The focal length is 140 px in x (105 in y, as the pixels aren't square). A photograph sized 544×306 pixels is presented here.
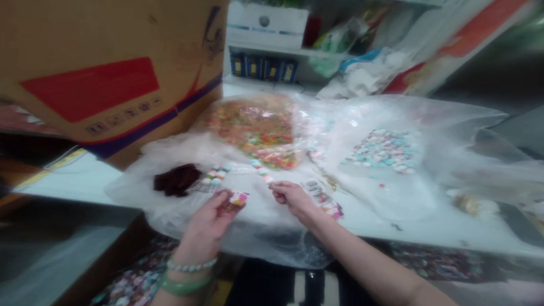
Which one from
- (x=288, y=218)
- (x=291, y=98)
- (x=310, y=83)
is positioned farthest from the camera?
(x=310, y=83)

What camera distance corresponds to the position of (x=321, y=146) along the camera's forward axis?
581 mm

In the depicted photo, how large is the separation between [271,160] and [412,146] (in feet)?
2.071

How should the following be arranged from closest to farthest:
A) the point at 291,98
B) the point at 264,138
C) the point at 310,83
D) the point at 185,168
1. the point at 185,168
2. the point at 264,138
3. the point at 291,98
4. the point at 310,83

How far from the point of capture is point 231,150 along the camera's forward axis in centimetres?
52.8

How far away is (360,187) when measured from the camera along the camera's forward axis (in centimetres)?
51.1

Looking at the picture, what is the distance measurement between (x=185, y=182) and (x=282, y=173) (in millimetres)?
309

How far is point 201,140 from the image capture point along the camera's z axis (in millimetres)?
511

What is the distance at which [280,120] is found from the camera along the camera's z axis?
69.6 cm

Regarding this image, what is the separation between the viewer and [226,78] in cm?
118.7

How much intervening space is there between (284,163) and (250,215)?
0.826 ft

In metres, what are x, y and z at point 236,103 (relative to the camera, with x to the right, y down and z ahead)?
(-0.167, -0.309, 0.677)

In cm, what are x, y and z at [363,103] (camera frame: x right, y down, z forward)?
(39.1, -28.2, 62.1)

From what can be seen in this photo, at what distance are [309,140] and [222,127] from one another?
38.4 centimetres

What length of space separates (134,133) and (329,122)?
0.660m

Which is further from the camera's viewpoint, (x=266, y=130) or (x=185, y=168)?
(x=266, y=130)

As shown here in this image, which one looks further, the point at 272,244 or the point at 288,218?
the point at 288,218

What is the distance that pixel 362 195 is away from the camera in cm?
48.4

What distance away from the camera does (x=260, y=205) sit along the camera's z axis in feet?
1.304

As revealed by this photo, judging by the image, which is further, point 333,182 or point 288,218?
point 333,182

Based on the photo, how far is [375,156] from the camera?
2.097ft

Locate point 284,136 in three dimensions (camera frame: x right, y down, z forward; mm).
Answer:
(57, -98, 643)

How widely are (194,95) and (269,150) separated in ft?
1.315
